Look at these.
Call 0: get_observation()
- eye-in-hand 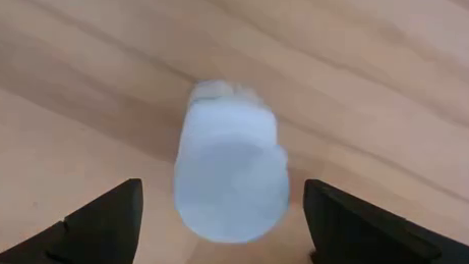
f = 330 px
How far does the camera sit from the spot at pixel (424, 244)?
Around 2.7 in.
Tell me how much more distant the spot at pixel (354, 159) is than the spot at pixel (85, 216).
Around 5.3 in.
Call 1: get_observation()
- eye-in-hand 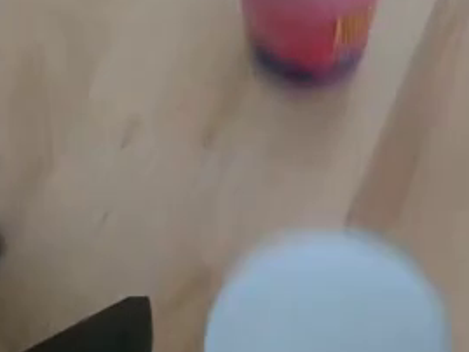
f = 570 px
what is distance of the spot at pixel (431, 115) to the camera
Around 6.9 in.
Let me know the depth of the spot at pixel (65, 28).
Around 7.6 in.
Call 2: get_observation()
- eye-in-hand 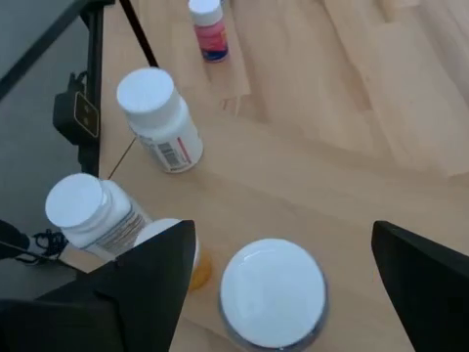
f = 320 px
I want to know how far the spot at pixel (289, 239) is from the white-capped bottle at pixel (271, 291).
Around 5.9 in.
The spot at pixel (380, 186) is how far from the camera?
Around 11.1 in.
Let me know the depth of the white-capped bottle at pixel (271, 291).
Around 4.9 in.
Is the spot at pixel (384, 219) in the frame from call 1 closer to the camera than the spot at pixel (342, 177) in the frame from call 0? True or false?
True.
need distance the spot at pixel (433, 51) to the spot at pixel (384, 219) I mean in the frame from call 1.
Around 2.3 in.
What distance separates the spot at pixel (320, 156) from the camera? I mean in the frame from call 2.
Around 11.9 in.
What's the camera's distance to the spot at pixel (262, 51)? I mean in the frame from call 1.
Around 6.7 in.
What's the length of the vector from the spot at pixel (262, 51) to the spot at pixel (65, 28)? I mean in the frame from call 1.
Around 2.7 in.
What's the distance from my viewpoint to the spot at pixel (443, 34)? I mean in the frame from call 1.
Around 7.2 in.
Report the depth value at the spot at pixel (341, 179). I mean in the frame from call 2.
Around 11.4 in.
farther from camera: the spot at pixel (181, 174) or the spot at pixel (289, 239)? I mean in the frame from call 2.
The spot at pixel (181, 174).
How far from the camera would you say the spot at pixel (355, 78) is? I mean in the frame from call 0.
Around 7.6 in.
